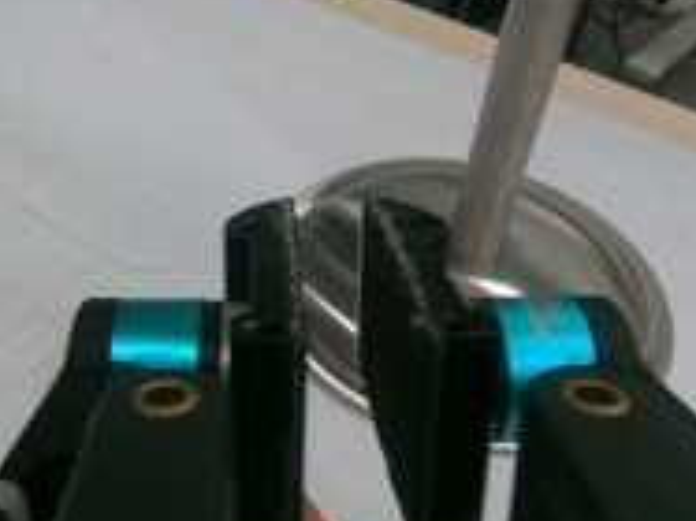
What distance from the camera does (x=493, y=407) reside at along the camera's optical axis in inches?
3.11

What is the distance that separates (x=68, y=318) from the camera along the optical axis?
0.273m

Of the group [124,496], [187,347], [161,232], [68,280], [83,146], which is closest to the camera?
[124,496]

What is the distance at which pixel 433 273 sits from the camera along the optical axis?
0.272 ft

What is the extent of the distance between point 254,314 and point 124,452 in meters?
0.024

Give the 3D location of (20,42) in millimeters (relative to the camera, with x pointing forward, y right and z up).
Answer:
(407, -173, 115)

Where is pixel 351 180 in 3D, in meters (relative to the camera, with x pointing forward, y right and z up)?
(0.346, 0.000, 0.034)

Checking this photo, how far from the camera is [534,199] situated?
0.344 m

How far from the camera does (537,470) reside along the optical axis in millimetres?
67

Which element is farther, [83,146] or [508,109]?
[83,146]

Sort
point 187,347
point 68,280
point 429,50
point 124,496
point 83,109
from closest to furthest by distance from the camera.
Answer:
point 124,496 < point 187,347 < point 68,280 < point 83,109 < point 429,50

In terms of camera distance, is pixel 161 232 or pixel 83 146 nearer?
pixel 161 232

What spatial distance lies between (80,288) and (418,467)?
0.228 metres

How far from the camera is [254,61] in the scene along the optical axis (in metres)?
0.416

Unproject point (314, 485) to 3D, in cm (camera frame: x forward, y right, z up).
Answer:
(24.0, -1.1, -6.6)

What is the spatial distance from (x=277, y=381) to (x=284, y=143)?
0.296 meters

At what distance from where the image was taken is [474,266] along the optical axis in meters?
0.294

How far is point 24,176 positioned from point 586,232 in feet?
0.753

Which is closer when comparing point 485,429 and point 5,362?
point 485,429

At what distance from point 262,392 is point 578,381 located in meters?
0.028

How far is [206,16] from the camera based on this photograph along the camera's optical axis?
1.464 feet

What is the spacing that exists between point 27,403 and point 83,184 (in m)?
0.113

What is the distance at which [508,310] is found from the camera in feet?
0.270
